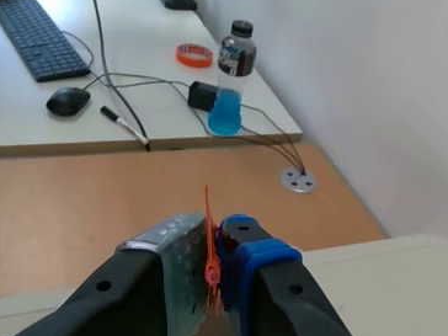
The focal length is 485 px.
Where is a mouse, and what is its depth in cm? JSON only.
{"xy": [65, 101], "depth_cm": 89.7}
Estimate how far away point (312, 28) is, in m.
0.988
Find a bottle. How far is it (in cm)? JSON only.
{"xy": [230, 81], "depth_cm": 91.8}
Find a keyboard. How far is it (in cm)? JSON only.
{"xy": [38, 38], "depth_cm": 105.8}
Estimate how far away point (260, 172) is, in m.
0.929
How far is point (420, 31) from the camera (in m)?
0.736
